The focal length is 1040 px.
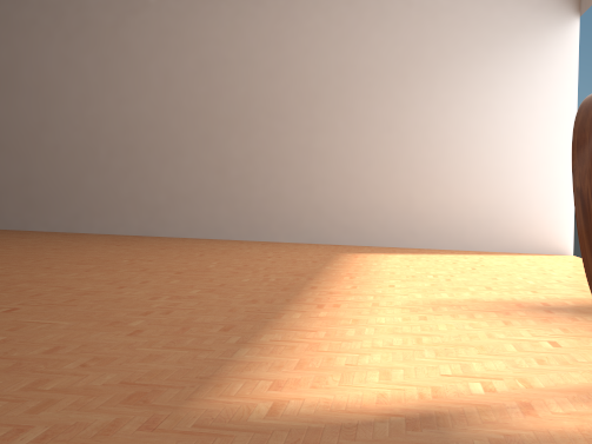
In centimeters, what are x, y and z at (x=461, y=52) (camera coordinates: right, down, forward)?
(244, -252, 1572)

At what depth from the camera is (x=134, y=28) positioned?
16.2 meters

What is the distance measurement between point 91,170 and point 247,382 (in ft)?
41.6

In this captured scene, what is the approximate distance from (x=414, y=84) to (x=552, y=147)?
2173 millimetres

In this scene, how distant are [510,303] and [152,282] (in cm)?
270

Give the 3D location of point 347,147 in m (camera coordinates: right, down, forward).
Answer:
(0.77, -1.12, 15.92)

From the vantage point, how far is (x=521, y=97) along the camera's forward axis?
51.4 ft

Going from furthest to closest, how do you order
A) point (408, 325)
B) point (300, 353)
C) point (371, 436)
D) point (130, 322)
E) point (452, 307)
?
1. point (452, 307)
2. point (408, 325)
3. point (130, 322)
4. point (300, 353)
5. point (371, 436)

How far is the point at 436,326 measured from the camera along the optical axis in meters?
6.18

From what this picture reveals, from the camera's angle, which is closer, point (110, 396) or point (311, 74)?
point (110, 396)

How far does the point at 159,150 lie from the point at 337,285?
8084mm

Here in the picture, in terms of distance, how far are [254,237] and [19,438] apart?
1312 centimetres

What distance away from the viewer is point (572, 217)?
15.6 m

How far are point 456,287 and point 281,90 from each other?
763cm

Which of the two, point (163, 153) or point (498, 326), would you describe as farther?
point (163, 153)

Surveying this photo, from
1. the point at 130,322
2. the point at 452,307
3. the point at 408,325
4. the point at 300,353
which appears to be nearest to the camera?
the point at 300,353

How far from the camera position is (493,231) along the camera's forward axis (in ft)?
51.6

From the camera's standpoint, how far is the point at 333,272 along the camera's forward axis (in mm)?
10124

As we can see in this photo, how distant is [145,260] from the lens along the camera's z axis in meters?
10.6

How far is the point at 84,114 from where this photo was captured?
53.5ft

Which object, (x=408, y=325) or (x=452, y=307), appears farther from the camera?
(x=452, y=307)

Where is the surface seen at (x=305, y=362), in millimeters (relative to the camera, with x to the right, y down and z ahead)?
(37, 611, 4636)

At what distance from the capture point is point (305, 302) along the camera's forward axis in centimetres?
723
